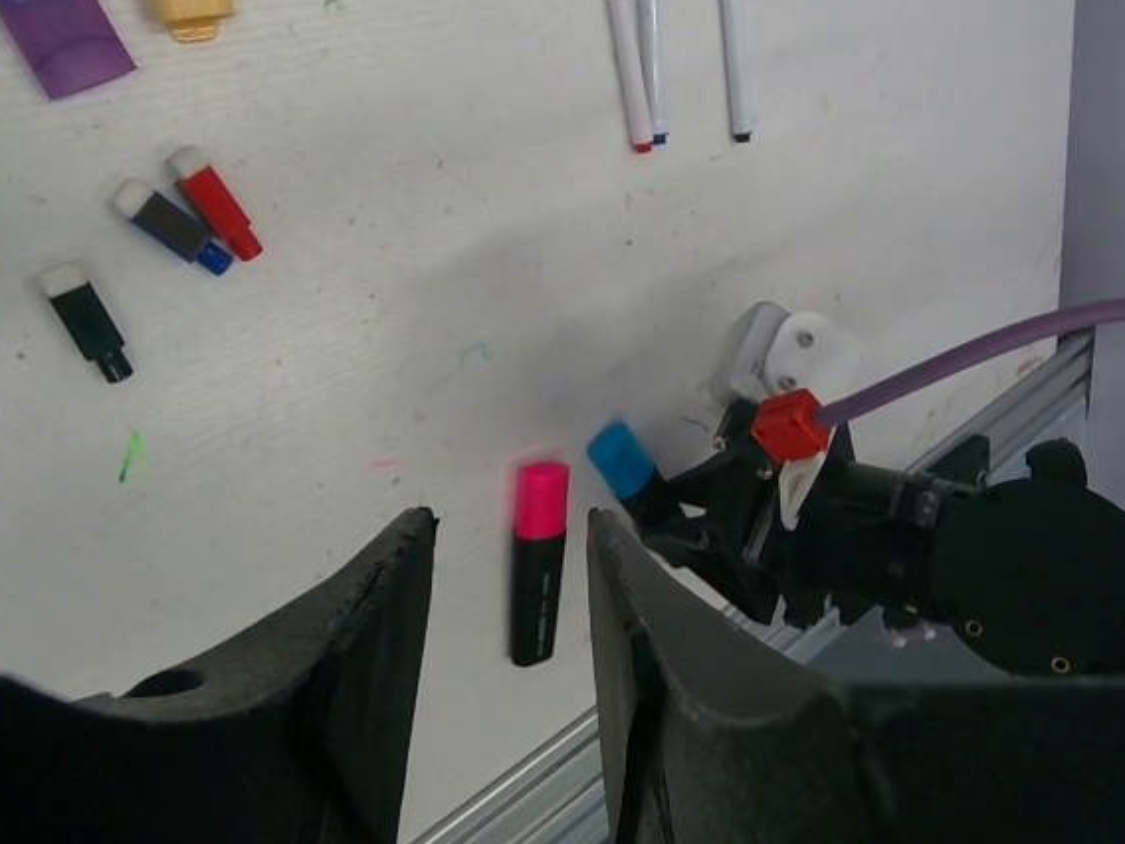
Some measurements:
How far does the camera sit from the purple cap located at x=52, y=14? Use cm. 21.9 centimeters
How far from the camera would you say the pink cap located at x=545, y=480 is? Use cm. 36.3 centimeters
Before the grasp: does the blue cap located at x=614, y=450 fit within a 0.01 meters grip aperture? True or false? false
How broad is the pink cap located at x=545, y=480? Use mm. 25 millimeters
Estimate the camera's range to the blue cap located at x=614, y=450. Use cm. 39.2 centimeters
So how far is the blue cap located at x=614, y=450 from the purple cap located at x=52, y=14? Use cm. 28.3 centimeters
